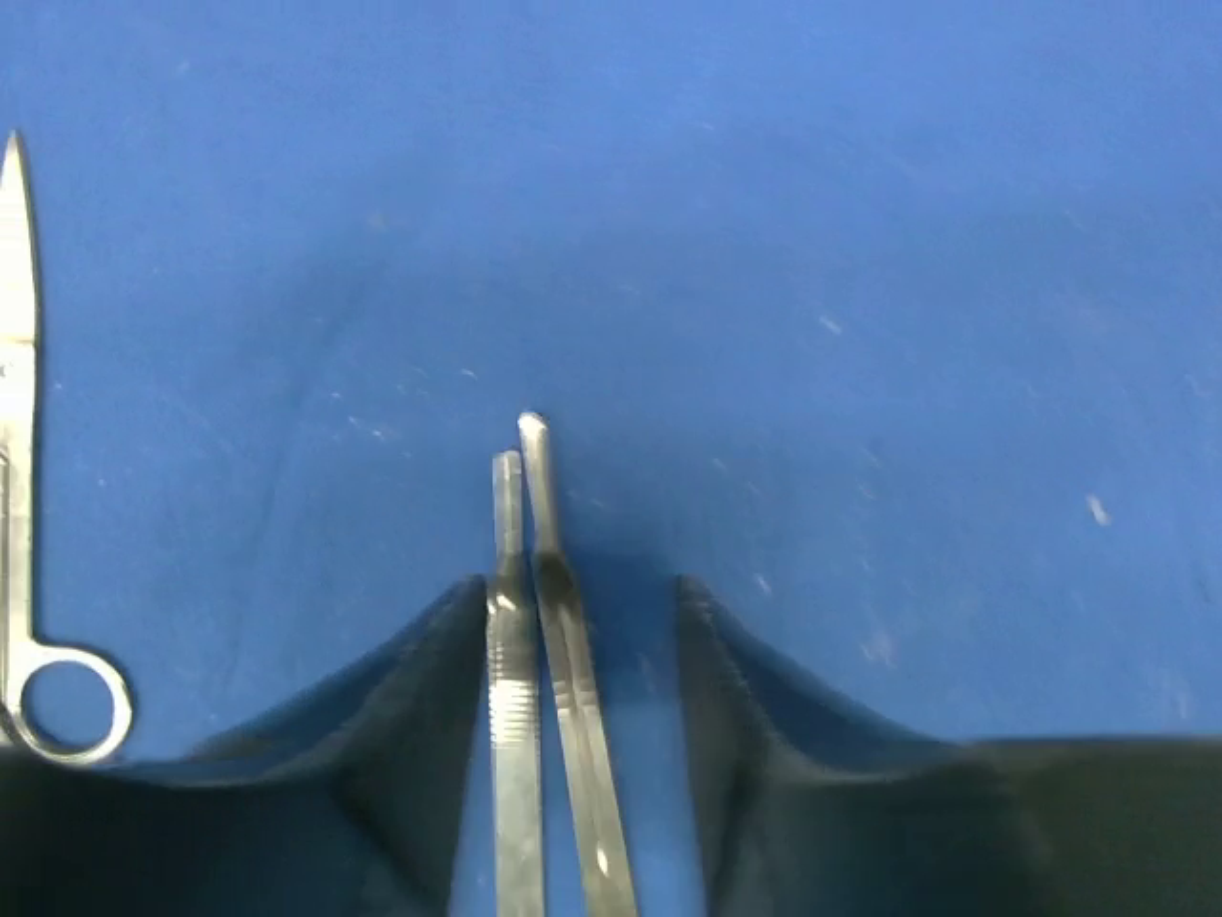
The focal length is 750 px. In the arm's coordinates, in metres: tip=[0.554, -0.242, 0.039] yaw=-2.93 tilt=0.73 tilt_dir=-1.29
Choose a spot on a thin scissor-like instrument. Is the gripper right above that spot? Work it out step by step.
Thin scissor-like instrument: pixel (23, 658)
Going straight down, the gripper lands at: (589, 567)
Gap right in the image ≈ -0.130 m
Gap up in the image ≈ -0.024 m
Image right, in the arm's axes = (cos(yaw), sin(yaw)) = (cos(-2.93), sin(-2.93)) = (-0.978, -0.210)
Image up, in the arm's axes = (-sin(yaw), cos(yaw)) = (0.210, -0.978)
Move = gap right × image right + gap up × image up = -0.130 × (-0.978, -0.210) + (-0.024) × (0.210, -0.978) = (0.122, 0.051) m
New position = tip + move = (0.554, -0.242) + (0.122, 0.051) = (0.676, -0.191) m
Distance to move = √(0.122² + 0.051²) = 0.132 m
Lined up (within 0.02 m)? 0.132 ≥ 0.02, so no
